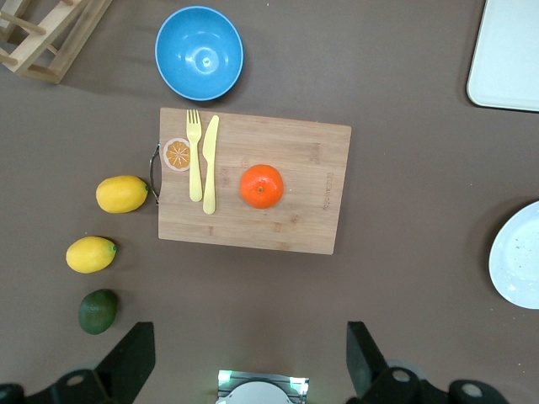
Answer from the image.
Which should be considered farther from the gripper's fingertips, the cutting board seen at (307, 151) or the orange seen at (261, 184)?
The cutting board.
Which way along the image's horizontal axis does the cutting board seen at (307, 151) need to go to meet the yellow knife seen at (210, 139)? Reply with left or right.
Left.
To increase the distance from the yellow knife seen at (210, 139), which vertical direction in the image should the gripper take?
Down.
